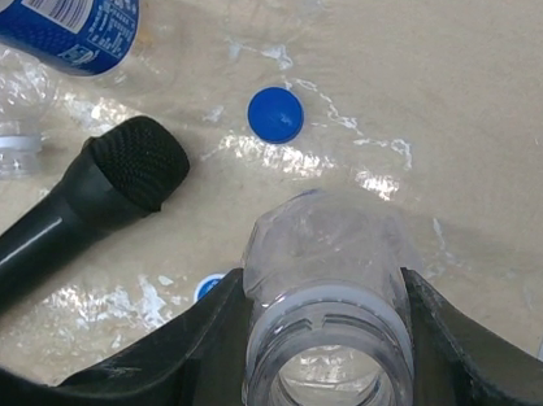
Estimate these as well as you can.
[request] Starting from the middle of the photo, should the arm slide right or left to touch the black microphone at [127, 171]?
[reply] left
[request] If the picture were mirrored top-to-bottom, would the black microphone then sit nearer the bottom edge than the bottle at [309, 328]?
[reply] yes
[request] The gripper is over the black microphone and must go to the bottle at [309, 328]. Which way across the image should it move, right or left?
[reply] right
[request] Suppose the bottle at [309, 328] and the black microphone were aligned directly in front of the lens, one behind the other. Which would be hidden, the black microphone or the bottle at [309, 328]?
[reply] the black microphone
